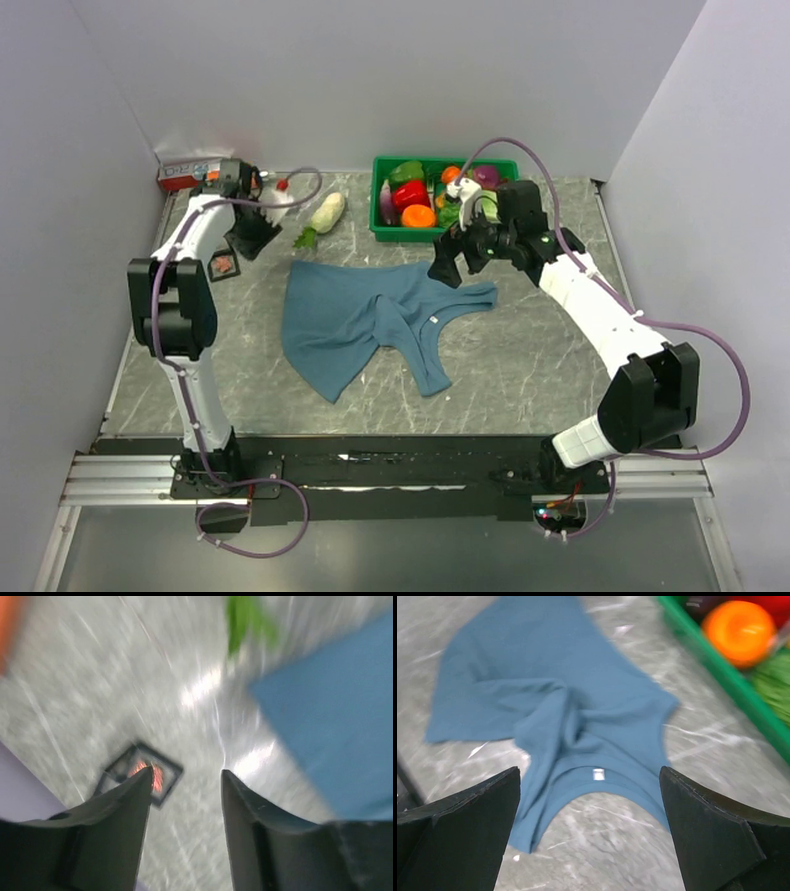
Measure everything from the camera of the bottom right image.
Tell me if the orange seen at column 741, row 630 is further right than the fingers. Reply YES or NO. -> YES
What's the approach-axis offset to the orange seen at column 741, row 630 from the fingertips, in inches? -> about 8.7 in
